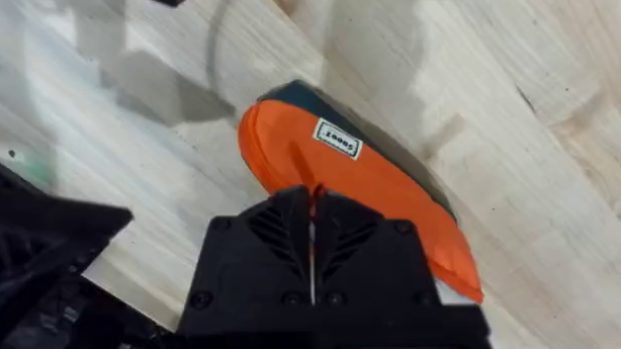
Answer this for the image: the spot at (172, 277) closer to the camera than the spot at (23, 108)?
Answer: nope
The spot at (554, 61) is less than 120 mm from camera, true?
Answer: nope
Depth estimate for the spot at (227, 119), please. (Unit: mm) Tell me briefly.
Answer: Maybe 315 mm.
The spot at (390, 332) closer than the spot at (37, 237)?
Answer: yep
